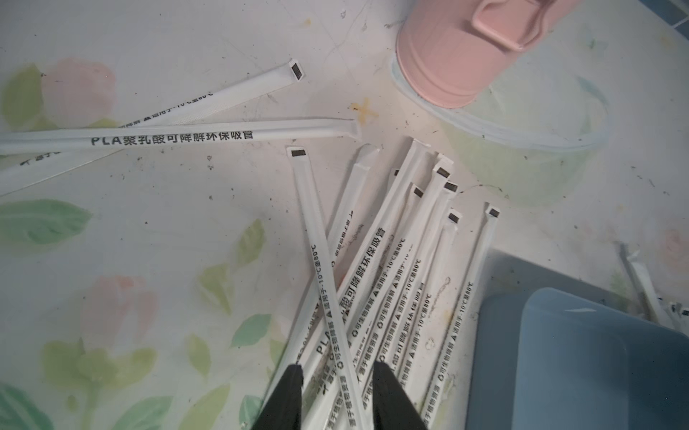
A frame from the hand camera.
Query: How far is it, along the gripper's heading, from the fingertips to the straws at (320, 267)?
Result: About 8.2 centimetres
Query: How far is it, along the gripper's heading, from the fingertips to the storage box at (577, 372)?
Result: About 7.7 centimetres
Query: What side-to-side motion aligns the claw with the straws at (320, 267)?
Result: Left by 1.2 centimetres
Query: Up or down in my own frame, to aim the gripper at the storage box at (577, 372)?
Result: Down
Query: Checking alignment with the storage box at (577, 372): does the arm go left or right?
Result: Right
